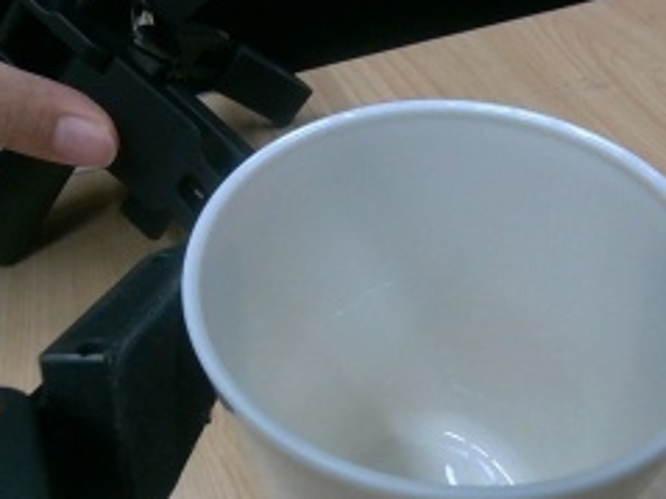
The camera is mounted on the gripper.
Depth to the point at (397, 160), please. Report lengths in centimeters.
Estimated at 10.0 centimeters.
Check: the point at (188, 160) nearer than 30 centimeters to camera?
Yep.
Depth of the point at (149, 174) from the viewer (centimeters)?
The camera is 18.6 centimeters from the point at (149, 174).
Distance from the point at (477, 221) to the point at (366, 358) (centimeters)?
My estimate is 4.0 centimeters.
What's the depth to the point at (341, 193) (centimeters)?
About 9.9 centimeters from the camera.
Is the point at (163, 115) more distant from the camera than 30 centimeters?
Nope.
